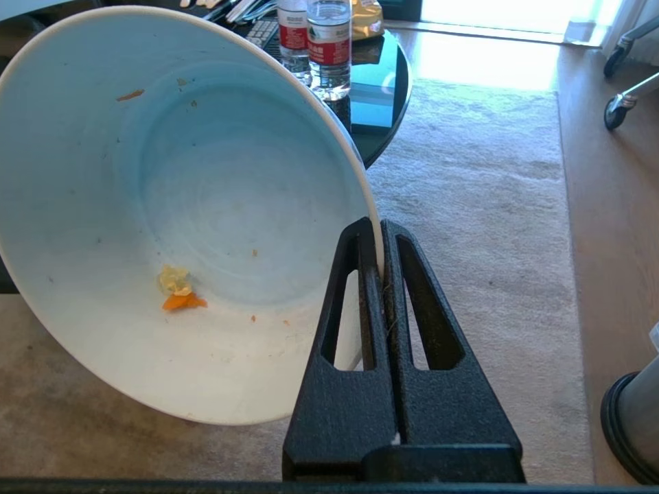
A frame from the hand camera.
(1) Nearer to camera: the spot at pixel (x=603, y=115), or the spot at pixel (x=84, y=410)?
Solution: The spot at pixel (x=84, y=410) is nearer.
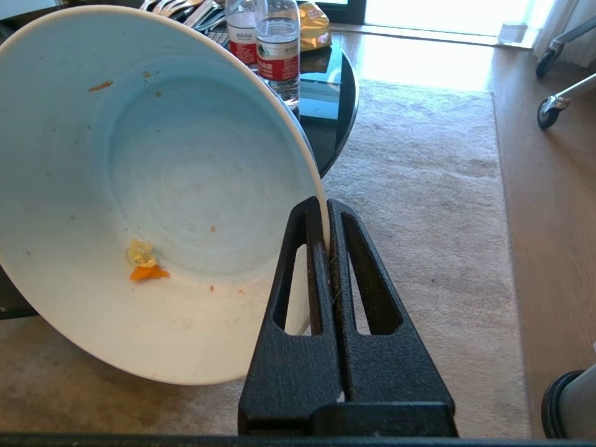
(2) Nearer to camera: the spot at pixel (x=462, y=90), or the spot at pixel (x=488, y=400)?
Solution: The spot at pixel (x=488, y=400) is nearer.
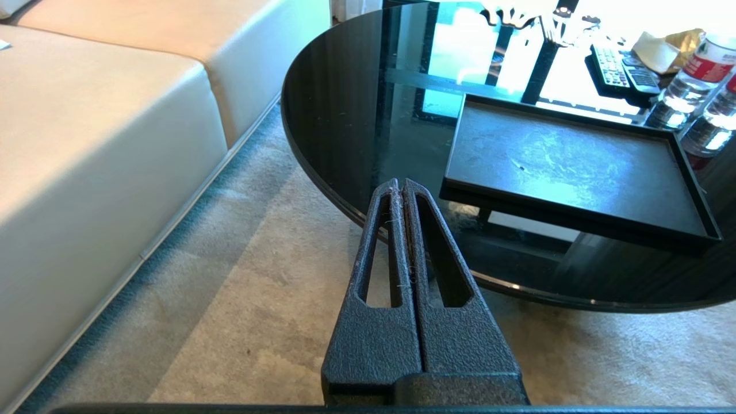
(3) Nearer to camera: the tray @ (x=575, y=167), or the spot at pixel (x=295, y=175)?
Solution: The tray @ (x=575, y=167) is nearer.
